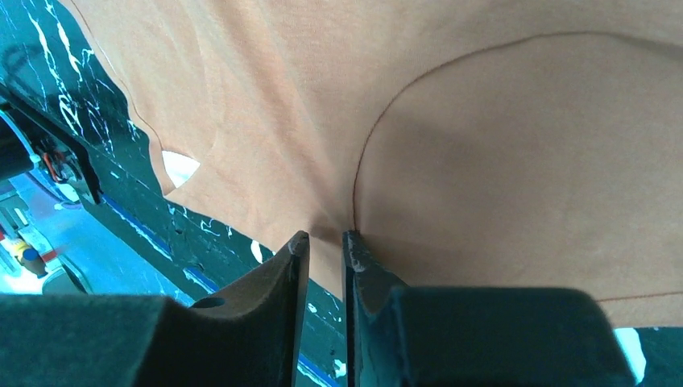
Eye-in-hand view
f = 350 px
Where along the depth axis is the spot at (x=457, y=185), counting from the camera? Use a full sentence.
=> The z-distance from the camera to the spot at (x=457, y=185) is 0.110 m.
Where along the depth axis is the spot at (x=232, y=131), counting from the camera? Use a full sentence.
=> The z-distance from the camera to the spot at (x=232, y=131) is 0.160 m.
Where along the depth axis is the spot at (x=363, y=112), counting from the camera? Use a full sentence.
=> The z-distance from the camera to the spot at (x=363, y=112) is 0.114 m.
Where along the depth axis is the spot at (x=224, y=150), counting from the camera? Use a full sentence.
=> The z-distance from the camera to the spot at (x=224, y=150) is 0.170 m.
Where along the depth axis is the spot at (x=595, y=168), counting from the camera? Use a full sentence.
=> The z-distance from the camera to the spot at (x=595, y=168) is 0.086 m.
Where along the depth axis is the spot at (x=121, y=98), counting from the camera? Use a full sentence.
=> The z-distance from the camera to the spot at (x=121, y=98) is 0.209 m.
